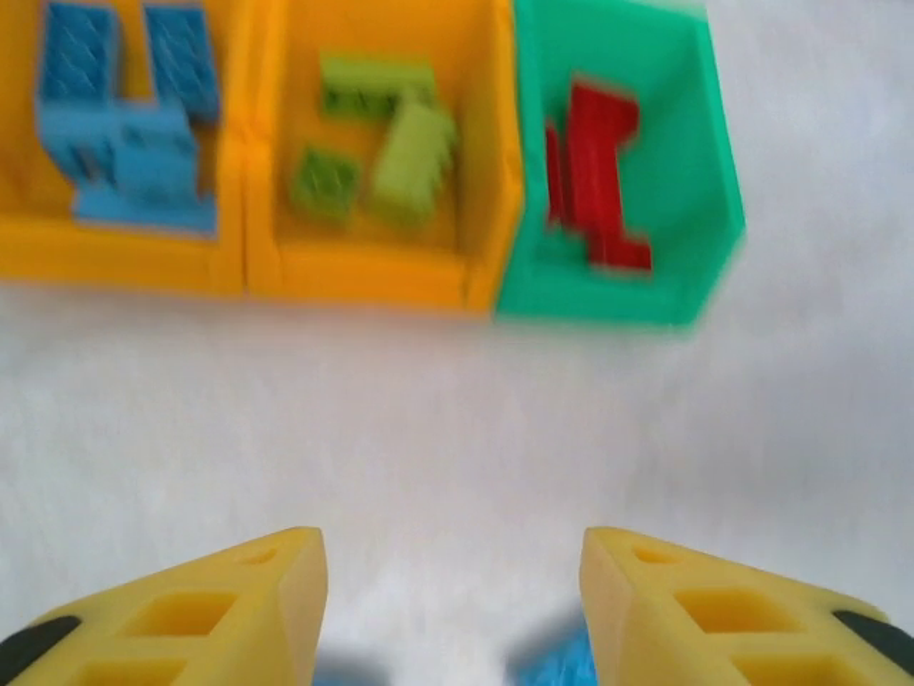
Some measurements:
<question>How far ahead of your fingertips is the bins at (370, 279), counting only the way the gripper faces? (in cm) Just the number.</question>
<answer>18.9</answer>
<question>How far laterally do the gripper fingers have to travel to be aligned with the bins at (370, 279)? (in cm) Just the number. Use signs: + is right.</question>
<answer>-3.8</answer>
